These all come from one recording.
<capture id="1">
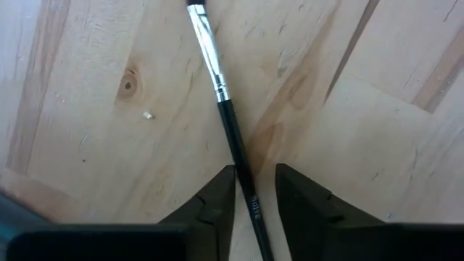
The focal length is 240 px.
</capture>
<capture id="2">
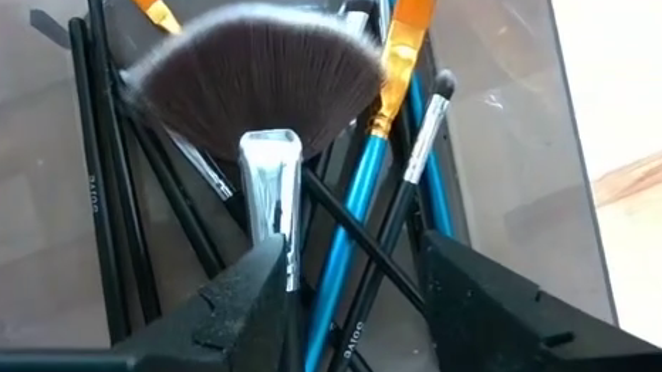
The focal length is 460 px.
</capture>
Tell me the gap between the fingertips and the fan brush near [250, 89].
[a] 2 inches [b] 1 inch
[a] 2 inches
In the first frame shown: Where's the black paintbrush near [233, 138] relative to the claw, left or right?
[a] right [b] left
[b] left
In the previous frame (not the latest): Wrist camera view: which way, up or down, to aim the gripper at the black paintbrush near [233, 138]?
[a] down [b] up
[b] up
